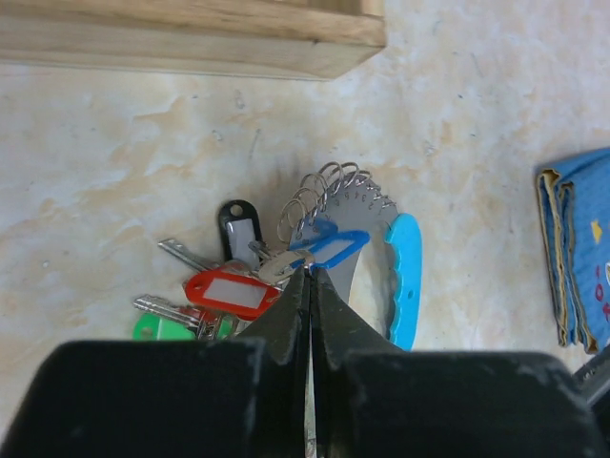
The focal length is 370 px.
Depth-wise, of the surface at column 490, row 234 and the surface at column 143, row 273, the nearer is the surface at column 143, row 273.
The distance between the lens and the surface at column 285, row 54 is 18.8 cm.
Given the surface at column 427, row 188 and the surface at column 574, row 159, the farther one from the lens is the surface at column 574, row 159.
